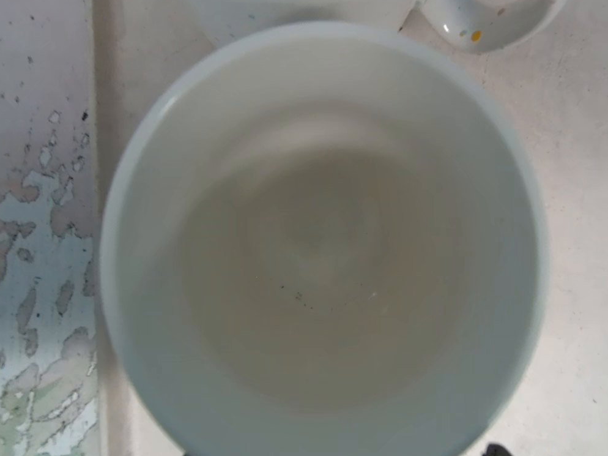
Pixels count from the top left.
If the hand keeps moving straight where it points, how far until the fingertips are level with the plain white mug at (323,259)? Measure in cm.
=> 7.9 cm
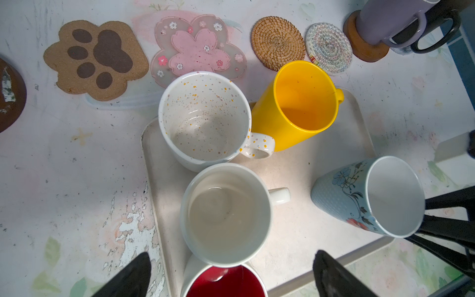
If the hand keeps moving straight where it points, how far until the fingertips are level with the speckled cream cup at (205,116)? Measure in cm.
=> 18.7 cm
